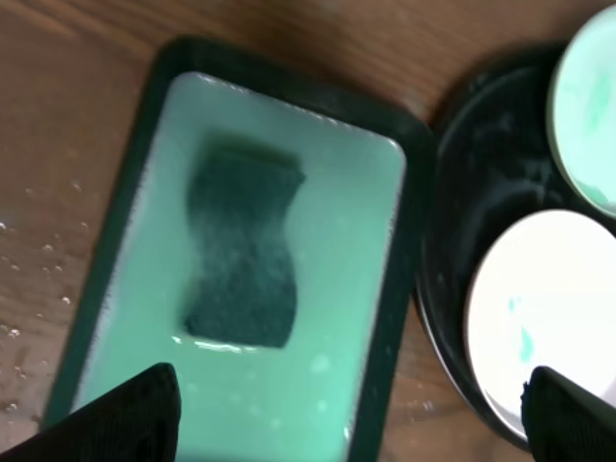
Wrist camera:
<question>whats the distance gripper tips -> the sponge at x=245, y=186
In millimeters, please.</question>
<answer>From the end effector fingertips to the sponge it is 214 millimeters.</answer>
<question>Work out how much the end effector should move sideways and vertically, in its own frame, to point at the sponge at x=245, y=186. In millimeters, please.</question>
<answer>The alignment correction needed for the sponge at x=245, y=186 in the end effector's frame is 69 millimeters left and 27 millimeters down.</answer>
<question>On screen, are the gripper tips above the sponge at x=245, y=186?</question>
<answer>No.</answer>
